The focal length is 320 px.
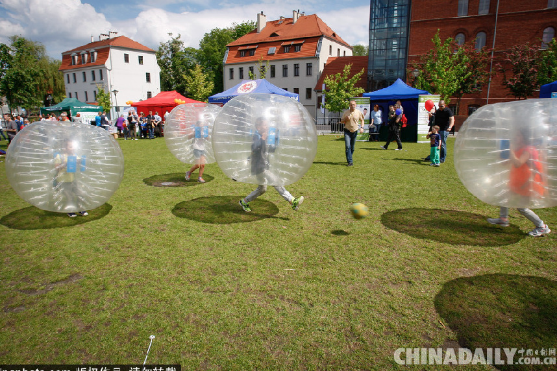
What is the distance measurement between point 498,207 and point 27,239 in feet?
27.0

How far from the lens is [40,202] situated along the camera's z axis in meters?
4.95

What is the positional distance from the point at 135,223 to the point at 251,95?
2.97 meters

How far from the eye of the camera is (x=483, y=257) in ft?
13.6

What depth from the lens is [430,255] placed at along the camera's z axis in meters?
4.21

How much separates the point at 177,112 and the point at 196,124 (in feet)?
1.84

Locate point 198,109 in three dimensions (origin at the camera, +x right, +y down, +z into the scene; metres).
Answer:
(-1.85, -1.77, 7.48)

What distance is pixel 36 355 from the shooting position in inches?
103

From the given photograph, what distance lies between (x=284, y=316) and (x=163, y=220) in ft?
11.4

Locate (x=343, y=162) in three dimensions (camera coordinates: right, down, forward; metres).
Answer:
(2.34, -0.84, 11.60)

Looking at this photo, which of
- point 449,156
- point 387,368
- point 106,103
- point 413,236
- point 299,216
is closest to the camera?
point 387,368

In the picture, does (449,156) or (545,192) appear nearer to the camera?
(545,192)

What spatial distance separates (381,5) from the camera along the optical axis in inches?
1330

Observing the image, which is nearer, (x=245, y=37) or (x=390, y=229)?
(x=390, y=229)

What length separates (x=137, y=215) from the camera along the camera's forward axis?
5.99 metres

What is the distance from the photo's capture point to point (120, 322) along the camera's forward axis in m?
3.00

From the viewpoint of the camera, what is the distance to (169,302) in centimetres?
328

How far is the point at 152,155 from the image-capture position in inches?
561

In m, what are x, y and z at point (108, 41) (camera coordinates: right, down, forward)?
(-26.80, -22.62, 50.77)

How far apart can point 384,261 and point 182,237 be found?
2963mm

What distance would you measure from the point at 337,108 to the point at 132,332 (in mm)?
30223

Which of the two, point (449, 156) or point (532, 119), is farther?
point (449, 156)

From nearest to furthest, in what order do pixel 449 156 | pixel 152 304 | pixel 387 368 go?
1. pixel 387 368
2. pixel 152 304
3. pixel 449 156
